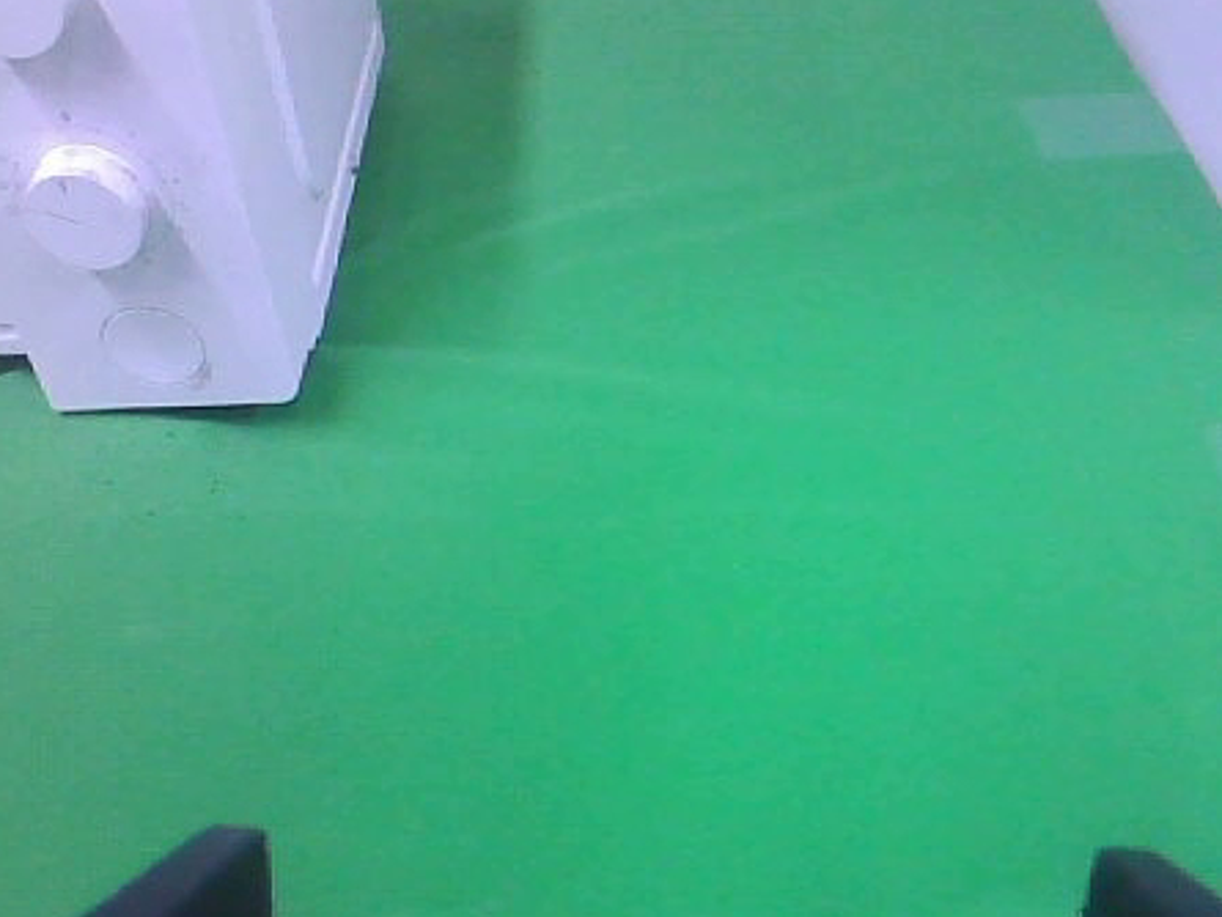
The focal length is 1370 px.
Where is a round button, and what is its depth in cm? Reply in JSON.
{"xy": [89, 207], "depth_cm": 43.2}
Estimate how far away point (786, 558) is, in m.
0.483
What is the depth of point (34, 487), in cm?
50.9
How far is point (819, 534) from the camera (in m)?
0.491
